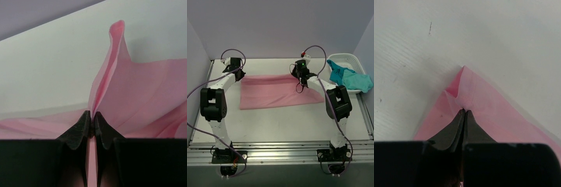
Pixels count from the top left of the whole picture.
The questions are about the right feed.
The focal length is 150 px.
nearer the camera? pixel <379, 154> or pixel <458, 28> Pixel <379, 154>
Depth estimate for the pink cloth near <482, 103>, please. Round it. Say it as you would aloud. Nine inches
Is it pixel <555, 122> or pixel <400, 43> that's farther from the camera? Pixel <555, 122>
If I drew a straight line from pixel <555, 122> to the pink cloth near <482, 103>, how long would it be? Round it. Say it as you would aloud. Six inches
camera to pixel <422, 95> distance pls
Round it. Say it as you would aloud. Eight inches
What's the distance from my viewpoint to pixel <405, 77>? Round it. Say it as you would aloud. Eight inches
